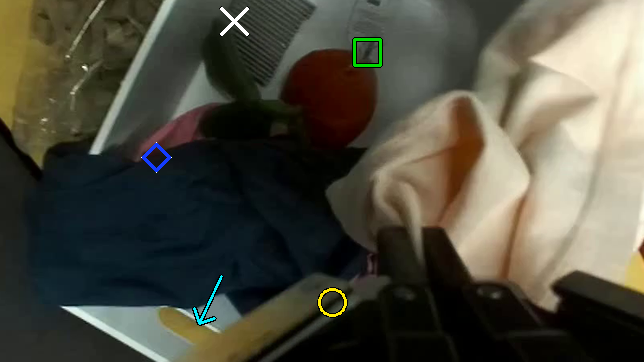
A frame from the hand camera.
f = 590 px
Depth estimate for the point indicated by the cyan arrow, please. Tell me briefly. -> The depth is 51.9 centimetres.
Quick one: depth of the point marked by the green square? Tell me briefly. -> Close to 49.8 centimetres.
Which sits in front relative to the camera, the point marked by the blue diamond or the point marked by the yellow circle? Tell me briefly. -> The point marked by the yellow circle.
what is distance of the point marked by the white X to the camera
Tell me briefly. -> Around 49.6 centimetres.
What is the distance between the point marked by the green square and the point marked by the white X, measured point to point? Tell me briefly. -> Around 11.3 centimetres.
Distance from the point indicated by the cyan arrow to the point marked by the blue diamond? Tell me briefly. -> Close to 16.9 centimetres.
